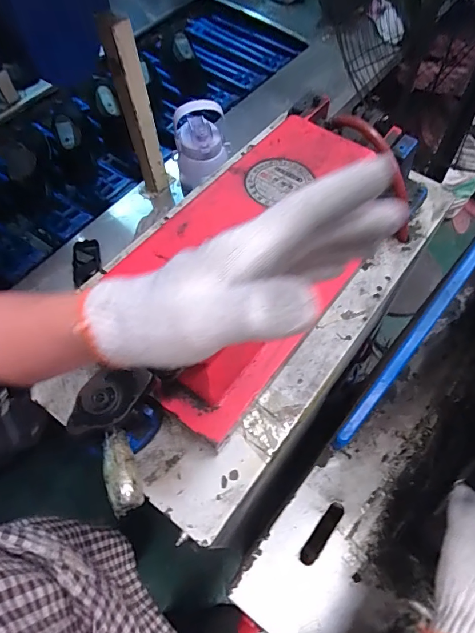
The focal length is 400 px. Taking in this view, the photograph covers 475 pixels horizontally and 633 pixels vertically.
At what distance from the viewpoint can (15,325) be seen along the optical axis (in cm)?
25.3

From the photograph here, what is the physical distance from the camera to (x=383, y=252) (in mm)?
664

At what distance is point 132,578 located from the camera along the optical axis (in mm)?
611

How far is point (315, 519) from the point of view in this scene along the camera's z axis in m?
0.463

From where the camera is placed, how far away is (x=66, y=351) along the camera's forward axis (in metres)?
0.247

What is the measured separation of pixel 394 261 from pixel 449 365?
197mm

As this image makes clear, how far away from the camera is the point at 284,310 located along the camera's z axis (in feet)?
0.568

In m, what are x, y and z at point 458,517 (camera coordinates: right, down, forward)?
(0.183, 0.167, 0.304)

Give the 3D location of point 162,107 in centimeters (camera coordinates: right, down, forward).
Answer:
(-19.8, -56.3, 114.7)

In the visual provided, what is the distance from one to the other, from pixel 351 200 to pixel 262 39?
130.4 cm

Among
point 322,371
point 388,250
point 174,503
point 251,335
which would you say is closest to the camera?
point 251,335

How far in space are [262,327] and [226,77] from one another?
1.234 m

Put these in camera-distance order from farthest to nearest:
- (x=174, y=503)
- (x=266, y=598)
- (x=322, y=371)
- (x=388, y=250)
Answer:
(x=388, y=250) → (x=322, y=371) → (x=174, y=503) → (x=266, y=598)

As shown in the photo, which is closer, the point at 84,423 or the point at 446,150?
the point at 84,423

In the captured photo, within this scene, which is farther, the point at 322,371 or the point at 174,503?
the point at 322,371

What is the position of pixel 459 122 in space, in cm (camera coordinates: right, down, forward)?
(67.8, -58.4, 120.8)

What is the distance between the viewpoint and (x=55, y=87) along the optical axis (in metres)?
1.076

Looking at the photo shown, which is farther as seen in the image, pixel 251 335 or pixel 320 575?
pixel 320 575

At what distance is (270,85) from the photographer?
116.3 centimetres

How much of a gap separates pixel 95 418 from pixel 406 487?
1.280 feet

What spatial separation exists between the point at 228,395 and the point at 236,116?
899mm

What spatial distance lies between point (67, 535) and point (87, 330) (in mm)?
434

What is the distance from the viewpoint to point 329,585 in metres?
0.428
